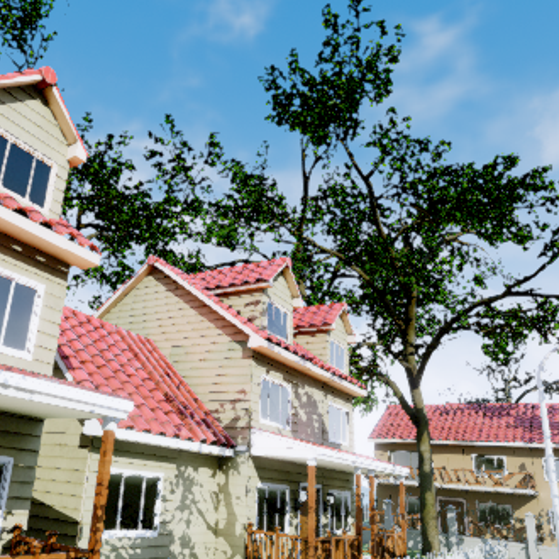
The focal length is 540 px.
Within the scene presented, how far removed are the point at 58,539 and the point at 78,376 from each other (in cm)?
333

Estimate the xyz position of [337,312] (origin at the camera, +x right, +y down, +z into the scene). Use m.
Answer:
(2.05, 1.30, 21.62)

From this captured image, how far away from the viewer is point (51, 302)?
9.35 metres

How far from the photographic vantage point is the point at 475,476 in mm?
36318

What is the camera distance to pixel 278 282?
705 inches

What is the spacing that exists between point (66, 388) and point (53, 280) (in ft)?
10.4

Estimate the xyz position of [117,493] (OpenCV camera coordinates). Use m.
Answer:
(-3.60, 4.73, 11.43)

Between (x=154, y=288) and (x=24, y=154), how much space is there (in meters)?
9.40

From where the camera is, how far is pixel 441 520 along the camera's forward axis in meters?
38.9

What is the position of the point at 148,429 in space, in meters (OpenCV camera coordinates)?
(-2.98, 3.36, 11.73)

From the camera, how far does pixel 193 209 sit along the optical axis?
32055 millimetres

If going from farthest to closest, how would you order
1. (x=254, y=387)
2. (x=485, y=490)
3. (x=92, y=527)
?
(x=485, y=490) > (x=254, y=387) > (x=92, y=527)

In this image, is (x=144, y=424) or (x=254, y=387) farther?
(x=254, y=387)

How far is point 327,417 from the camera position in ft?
65.3

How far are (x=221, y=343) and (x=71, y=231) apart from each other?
732 centimetres

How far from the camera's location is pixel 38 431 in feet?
28.5

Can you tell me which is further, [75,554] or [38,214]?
[38,214]

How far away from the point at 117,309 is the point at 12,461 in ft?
36.0

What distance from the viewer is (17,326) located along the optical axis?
8.68 meters

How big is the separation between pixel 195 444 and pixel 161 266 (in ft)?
22.6

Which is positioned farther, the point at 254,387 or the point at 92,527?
the point at 254,387

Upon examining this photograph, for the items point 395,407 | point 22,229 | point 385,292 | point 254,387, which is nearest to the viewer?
point 22,229

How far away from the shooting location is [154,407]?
13021 millimetres
